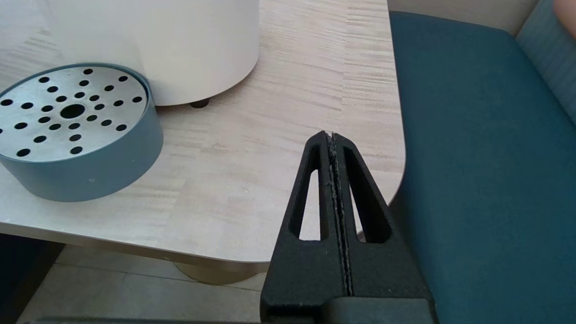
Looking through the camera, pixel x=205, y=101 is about 13in away.
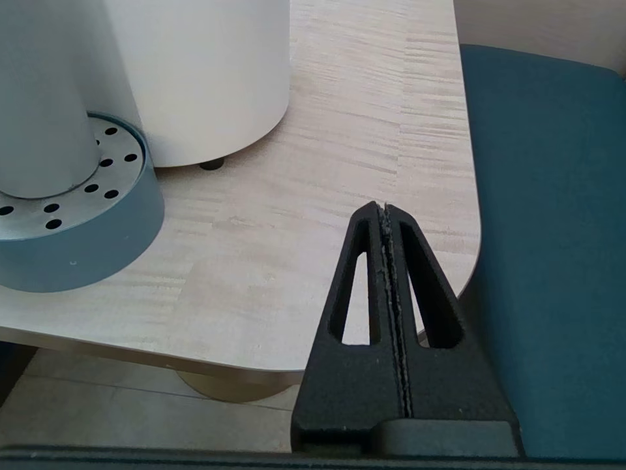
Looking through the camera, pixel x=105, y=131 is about 11in away.
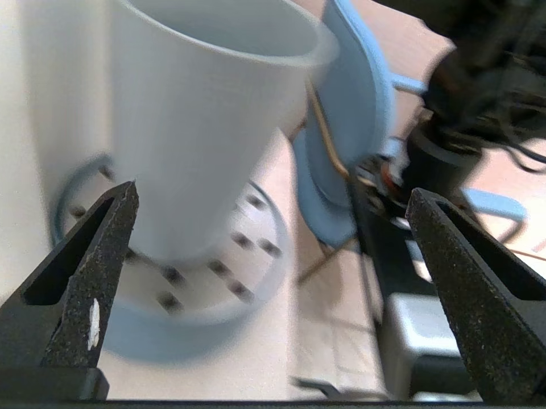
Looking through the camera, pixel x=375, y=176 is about 18in away.
